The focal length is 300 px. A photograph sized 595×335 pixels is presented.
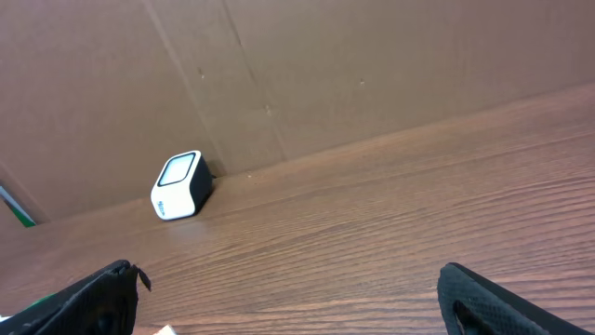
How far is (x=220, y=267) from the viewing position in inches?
16.29

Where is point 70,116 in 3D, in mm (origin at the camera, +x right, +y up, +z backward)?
(-524, 115, -697)

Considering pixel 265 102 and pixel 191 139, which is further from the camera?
pixel 191 139

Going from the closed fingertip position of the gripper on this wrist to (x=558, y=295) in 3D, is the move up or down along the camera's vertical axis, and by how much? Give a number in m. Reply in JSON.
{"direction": "down", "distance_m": 0.068}

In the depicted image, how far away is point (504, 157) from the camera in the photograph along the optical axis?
41.8cm

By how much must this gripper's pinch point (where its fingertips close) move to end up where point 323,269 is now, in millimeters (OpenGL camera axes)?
(33, -84, -253)

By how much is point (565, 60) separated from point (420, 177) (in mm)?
340

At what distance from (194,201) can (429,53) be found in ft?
1.656

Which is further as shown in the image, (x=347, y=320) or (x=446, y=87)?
(x=446, y=87)

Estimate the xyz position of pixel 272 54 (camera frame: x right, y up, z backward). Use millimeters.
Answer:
(-41, 210, -566)

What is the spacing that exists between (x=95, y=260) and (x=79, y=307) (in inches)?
23.53

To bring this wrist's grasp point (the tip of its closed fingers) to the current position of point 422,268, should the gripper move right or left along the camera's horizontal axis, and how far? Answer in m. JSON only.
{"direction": "right", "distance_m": 0.129}

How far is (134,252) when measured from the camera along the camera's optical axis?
53.0 centimetres

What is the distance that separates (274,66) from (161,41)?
0.227 m

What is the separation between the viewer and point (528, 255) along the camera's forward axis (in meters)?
0.277

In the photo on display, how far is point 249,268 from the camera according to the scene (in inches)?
15.43

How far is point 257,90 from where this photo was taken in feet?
1.980

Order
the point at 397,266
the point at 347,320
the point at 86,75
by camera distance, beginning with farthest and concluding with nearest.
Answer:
the point at 86,75, the point at 397,266, the point at 347,320

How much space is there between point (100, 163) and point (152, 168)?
0.139 meters

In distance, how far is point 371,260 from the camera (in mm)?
335

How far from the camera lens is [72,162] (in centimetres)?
76.1

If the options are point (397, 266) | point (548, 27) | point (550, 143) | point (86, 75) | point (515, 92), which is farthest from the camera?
point (86, 75)

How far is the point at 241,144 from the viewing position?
666 mm

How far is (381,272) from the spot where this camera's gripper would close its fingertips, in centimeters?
25.2

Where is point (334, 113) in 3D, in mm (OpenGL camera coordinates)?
(79, 104, -603)

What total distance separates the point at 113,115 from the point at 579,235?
0.803 m
